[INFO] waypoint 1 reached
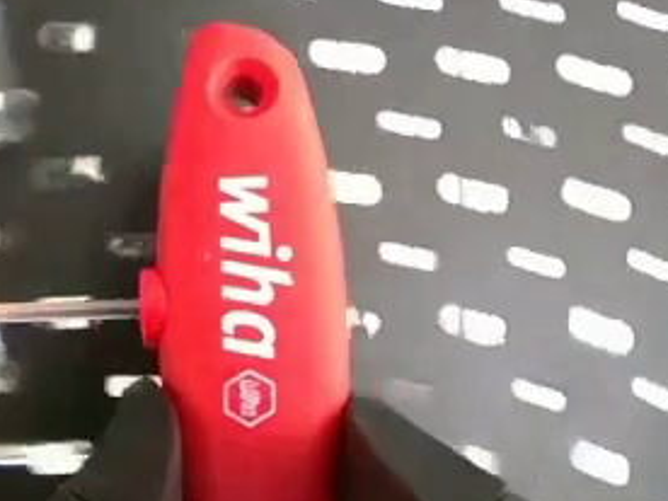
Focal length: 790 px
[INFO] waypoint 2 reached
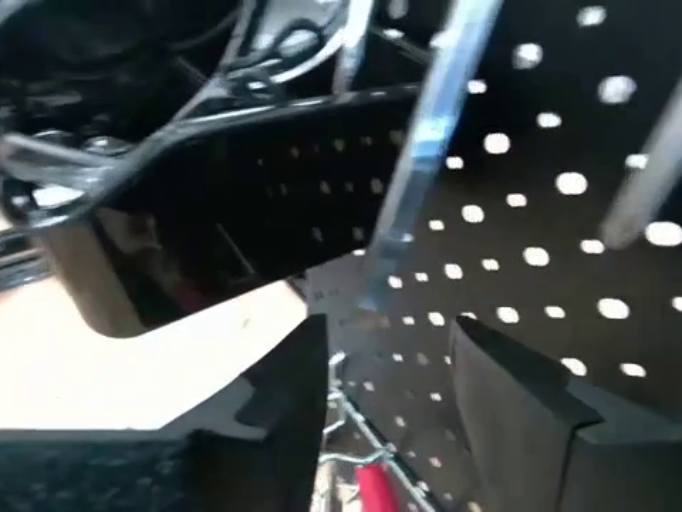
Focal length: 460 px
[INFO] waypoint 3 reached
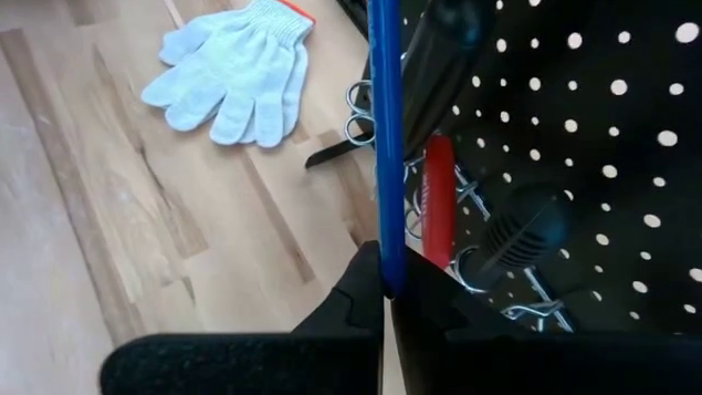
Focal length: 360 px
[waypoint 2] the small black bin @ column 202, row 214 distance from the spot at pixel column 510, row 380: 7.3cm.
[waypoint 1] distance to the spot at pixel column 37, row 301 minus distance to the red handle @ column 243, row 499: 4.1cm.
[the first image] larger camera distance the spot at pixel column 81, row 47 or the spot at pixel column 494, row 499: The spot at pixel column 81, row 47.
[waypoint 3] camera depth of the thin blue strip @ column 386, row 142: 7.4cm.
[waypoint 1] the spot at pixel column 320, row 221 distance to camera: 10.0cm.
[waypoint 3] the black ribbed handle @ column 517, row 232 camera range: 13.0cm.
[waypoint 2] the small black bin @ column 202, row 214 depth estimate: 10.5cm.
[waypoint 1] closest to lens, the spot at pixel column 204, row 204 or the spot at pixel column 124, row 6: The spot at pixel column 204, row 204.
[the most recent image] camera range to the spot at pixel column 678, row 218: 13.9cm.
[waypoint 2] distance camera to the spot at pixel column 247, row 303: 45.9cm.
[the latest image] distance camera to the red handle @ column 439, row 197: 18.4cm.
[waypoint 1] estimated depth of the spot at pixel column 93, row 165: 13.9cm.
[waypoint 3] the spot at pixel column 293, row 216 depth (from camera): 31.8cm.
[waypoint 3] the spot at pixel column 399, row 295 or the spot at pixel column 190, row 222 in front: The spot at pixel column 399, row 295.
